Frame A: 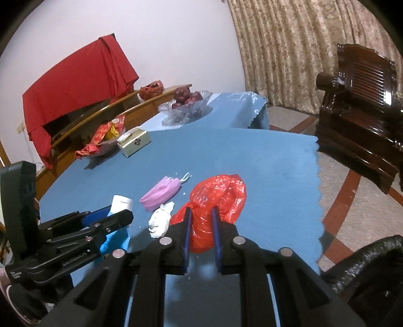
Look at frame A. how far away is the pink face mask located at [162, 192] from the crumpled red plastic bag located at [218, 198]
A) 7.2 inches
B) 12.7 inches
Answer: A
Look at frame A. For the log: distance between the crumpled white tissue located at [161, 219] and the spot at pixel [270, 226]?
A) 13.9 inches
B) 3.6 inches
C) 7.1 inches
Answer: C
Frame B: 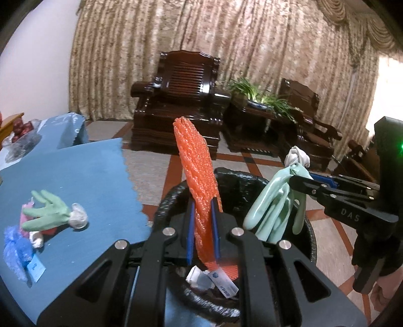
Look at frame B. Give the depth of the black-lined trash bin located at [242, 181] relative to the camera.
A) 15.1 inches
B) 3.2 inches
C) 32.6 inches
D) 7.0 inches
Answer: A
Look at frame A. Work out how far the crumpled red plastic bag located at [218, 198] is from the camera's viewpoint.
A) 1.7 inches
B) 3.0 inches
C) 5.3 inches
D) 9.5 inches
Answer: C
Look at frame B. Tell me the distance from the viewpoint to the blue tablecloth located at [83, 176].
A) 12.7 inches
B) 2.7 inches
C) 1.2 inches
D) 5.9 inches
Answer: A
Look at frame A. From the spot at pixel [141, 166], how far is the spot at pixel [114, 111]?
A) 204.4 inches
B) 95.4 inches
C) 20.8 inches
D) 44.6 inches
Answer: D
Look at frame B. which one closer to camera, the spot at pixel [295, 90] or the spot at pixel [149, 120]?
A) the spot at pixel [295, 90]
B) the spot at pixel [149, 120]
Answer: B
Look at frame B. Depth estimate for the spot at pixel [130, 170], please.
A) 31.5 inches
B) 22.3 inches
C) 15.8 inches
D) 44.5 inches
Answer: D
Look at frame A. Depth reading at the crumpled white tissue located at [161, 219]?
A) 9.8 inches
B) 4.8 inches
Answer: A
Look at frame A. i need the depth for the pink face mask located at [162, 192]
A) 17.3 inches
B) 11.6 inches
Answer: B
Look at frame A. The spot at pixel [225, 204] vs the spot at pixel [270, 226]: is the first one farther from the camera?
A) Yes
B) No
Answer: B
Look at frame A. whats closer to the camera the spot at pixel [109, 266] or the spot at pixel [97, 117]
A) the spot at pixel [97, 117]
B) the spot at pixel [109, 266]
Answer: B
